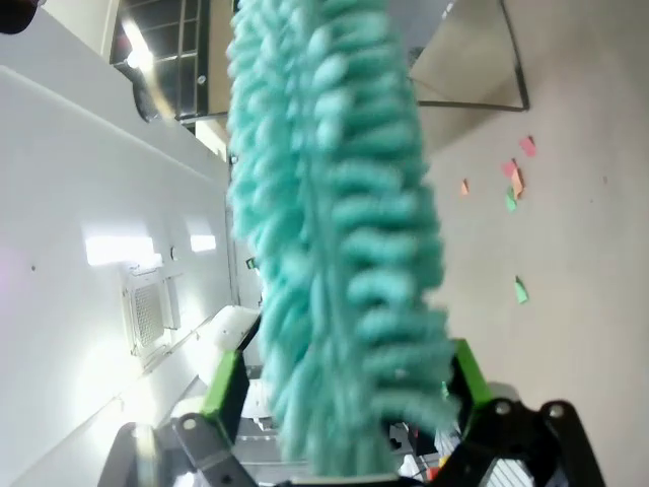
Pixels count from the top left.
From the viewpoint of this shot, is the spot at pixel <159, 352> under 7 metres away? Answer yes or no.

Yes.

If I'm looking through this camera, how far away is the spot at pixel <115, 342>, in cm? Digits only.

227.5

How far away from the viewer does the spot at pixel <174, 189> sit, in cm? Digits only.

359.9

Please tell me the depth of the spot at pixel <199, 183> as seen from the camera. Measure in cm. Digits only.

434.9

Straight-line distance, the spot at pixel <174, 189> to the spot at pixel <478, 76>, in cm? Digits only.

367.3

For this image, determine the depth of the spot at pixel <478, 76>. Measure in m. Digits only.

0.424

